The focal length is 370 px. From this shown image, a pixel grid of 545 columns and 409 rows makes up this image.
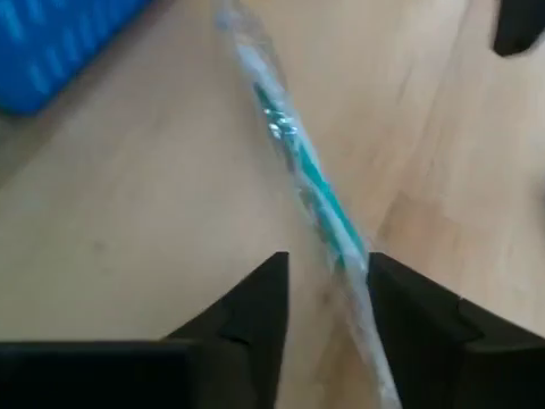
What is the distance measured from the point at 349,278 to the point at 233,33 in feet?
0.335

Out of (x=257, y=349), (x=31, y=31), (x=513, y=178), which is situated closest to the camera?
(x=257, y=349)

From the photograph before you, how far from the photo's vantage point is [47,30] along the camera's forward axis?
0.104 m

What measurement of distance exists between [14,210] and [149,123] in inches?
1.83

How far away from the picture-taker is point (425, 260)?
12.6cm

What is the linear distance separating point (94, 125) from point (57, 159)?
1.6cm

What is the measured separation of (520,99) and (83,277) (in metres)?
0.189

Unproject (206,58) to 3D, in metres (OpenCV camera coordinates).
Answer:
(-0.024, -0.054, 0.138)

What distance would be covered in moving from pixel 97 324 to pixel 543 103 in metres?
0.201

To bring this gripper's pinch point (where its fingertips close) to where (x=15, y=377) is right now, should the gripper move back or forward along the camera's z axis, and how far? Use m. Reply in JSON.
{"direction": "back", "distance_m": 0.072}

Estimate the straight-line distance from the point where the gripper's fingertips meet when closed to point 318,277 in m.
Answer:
0.010

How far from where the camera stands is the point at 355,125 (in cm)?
14.0

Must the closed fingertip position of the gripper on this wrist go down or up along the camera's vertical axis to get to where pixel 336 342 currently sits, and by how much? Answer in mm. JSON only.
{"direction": "down", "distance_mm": 22}

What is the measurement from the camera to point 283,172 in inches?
5.03

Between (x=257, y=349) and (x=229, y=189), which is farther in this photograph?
(x=229, y=189)

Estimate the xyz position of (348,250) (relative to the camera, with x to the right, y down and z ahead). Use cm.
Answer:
(2.5, 1.5, 11.9)

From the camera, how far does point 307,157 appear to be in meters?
0.129

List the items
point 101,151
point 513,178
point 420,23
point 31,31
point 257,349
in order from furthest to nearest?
point 420,23, point 513,178, point 101,151, point 31,31, point 257,349

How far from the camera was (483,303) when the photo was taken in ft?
0.407

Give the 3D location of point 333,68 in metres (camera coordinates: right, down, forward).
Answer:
(0.025, -0.055, 0.147)

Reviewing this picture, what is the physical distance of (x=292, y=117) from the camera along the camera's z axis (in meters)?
0.133

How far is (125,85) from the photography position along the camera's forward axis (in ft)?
0.421

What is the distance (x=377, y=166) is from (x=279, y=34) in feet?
0.217

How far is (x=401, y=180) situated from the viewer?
0.443 feet

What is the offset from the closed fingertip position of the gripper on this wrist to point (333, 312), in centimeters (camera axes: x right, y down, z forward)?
(0.2, 1.4, 0.6)

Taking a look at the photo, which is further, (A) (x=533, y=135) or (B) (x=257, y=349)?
(A) (x=533, y=135)
